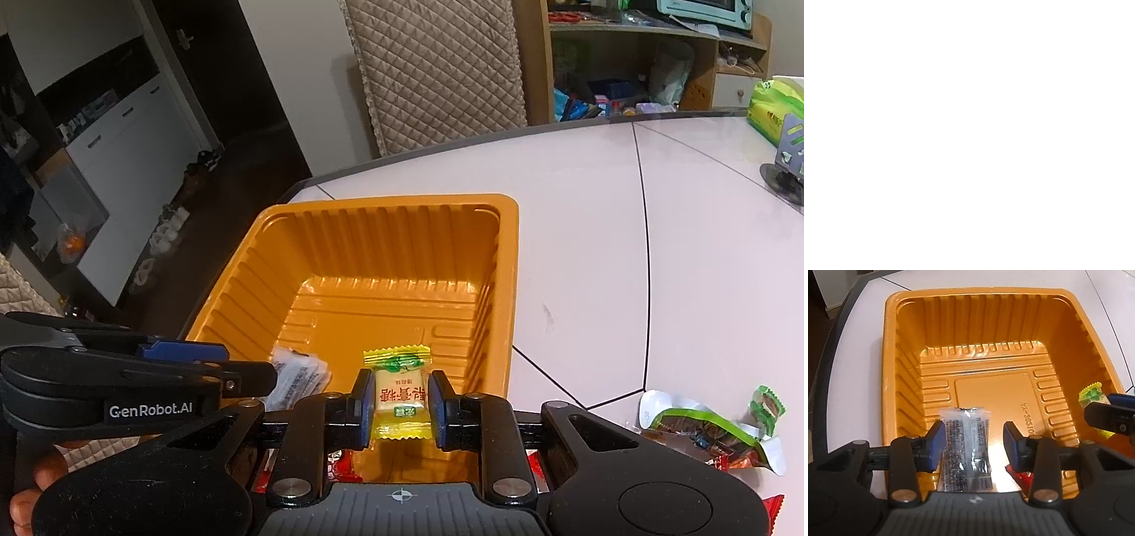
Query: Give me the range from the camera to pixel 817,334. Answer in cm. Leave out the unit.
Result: 112.4
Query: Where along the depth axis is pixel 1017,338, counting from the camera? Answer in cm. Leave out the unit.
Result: 28.7
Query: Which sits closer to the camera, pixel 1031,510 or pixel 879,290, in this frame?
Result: pixel 1031,510
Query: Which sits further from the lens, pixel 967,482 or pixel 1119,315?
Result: pixel 1119,315
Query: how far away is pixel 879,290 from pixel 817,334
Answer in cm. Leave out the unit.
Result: 111.0
